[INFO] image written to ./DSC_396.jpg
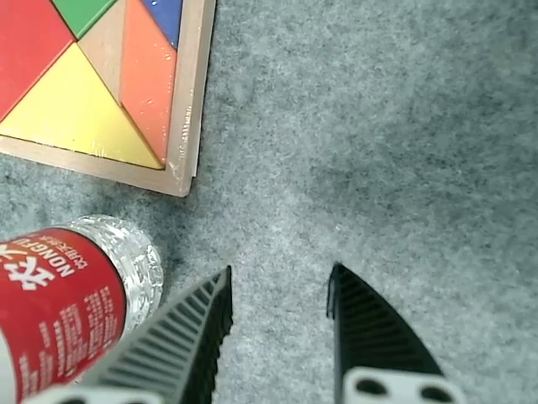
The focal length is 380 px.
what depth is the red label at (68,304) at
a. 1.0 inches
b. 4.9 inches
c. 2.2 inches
b. 4.9 inches

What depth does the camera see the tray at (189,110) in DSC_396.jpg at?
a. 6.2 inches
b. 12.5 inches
a. 6.2 inches

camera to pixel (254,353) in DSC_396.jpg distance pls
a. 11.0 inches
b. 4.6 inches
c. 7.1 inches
c. 7.1 inches

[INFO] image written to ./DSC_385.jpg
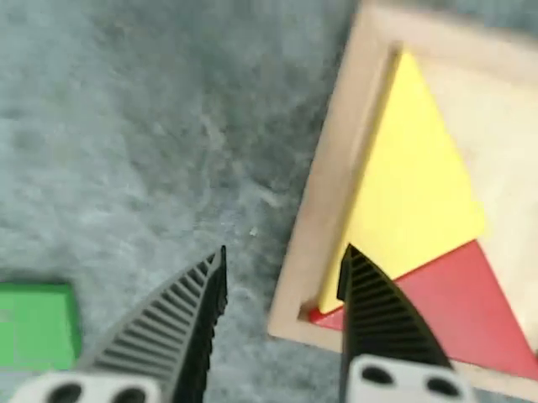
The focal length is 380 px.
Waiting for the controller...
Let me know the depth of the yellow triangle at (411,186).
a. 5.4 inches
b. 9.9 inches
a. 5.4 inches

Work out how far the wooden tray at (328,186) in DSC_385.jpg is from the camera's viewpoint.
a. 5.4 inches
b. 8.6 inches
a. 5.4 inches

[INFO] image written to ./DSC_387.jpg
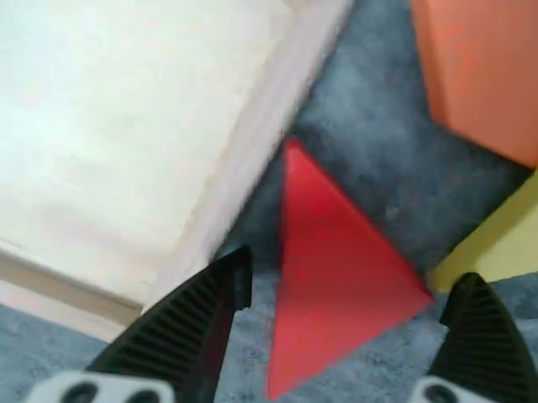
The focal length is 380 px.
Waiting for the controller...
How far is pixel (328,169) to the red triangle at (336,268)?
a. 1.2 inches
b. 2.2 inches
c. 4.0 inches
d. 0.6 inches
a. 1.2 inches

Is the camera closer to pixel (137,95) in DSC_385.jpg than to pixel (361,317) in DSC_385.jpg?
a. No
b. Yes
a. No

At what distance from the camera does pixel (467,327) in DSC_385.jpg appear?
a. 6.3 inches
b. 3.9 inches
a. 6.3 inches

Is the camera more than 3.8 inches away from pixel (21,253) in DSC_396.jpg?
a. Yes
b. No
a. Yes

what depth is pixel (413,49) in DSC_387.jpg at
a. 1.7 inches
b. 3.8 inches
b. 3.8 inches

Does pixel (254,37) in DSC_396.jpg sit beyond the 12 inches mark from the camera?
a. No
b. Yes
a. No

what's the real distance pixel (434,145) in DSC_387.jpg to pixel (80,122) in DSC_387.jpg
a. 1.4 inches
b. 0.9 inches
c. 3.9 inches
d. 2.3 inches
c. 3.9 inches

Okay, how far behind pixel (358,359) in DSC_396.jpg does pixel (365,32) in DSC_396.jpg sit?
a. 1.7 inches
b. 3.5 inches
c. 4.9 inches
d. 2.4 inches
d. 2.4 inches

